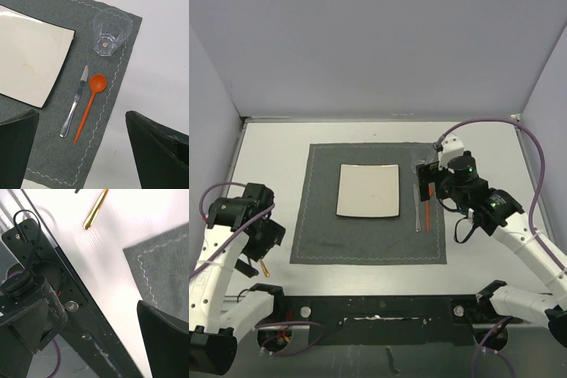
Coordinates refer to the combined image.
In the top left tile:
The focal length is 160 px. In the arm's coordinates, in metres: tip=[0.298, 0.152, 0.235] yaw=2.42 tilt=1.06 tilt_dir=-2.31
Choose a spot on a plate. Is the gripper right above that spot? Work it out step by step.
Plate: at (17, 55)
Where the gripper would land: (79, 118)
Error right in the image ~ -0.156 m
Error up in the image ~ 0.153 m
Image right, in the arm's axes = (cos(yaw), sin(yaw)) = (cos(2.42), sin(2.42)) = (-0.751, 0.661)
Image up, in the arm's axes = (-sin(yaw), cos(yaw)) = (-0.661, -0.751)
Move = error right * image right + error up * image up = -0.156 * (-0.751, 0.661) + 0.153 * (-0.661, -0.751) = (0.016, -0.218) m
Goal = tip + move = (0.298, 0.152) + (0.016, -0.218) = (0.314, -0.066) m
Length of the move = sqrt(0.016**2 + (-0.218)**2) = 0.219 m
Lined up (within 0.02 m)? 0.219 >= 0.02, so no
